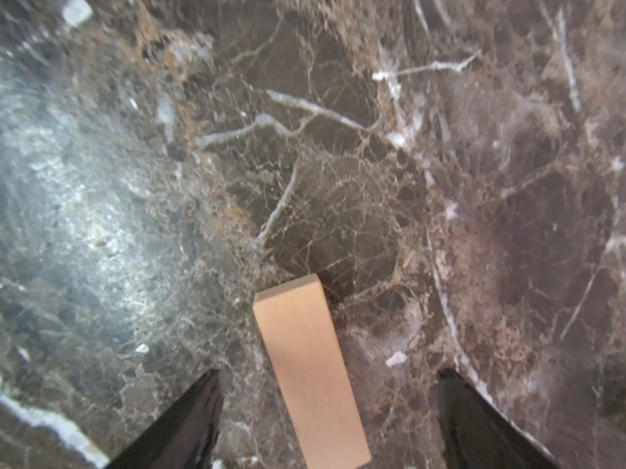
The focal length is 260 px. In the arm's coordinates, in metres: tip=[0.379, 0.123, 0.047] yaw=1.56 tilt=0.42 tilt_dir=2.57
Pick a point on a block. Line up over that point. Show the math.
Block: pixel (291, 308)
Going straight down, the gripper lands at: (320, 355)
Offset right in the image ~ -0.012 m
Offset up in the image ~ 0.021 m
Image right, in the arm's axes = (cos(yaw), sin(yaw)) = (cos(1.56), sin(1.56)) = (0.011, 1.000)
Image up, in the arm's axes = (-sin(yaw), cos(yaw)) = (-1.000, 0.011)
Move = offset right * image right + offset up * image up = -0.012 * (0.011, 1.000) + 0.021 * (-1.000, 0.011) = (-0.021, -0.012) m
Goal = tip + move = (0.379, 0.123) + (-0.021, -0.012) = (0.358, 0.111) m
Length of the move = sqrt((-0.021)**2 + (-0.012)**2) = 0.024 m
Lined up before the move (within 0.02 m)? 0.024 >= 0.02, so no
